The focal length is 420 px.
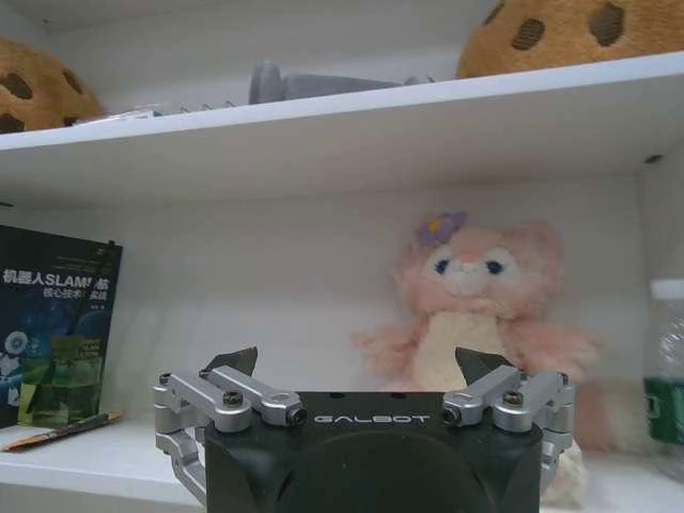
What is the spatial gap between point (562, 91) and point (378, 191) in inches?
11.62

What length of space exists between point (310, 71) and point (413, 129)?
0.323 m

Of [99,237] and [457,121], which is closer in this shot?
[457,121]

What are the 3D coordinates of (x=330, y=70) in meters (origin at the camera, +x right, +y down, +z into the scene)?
(-0.012, -0.293, 0.644)

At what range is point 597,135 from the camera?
0.412 metres

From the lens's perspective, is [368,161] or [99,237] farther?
[99,237]

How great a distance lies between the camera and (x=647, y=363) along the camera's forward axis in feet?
1.294

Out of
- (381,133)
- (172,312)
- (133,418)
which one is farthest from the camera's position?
(172,312)

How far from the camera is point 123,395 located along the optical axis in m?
0.652

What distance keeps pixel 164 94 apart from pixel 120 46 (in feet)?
0.462

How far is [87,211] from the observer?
28.02 inches

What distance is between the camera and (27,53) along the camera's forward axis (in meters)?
0.616

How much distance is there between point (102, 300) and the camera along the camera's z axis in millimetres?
656

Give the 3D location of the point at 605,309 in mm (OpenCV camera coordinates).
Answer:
(331, 62, 515)

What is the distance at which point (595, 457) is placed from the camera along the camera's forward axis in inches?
16.26

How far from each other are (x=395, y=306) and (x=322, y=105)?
0.978ft

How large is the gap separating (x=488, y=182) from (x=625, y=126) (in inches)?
7.12

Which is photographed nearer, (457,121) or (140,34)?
(457,121)

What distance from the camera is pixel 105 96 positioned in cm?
74.0

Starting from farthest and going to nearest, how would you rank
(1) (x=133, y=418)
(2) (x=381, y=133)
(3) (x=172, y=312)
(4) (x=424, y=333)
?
(3) (x=172, y=312)
(1) (x=133, y=418)
(4) (x=424, y=333)
(2) (x=381, y=133)

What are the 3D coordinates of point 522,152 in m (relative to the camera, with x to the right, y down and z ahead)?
(0.200, -0.117, 0.454)

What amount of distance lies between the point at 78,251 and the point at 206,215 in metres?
0.195

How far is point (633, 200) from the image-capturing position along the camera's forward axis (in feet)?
1.719
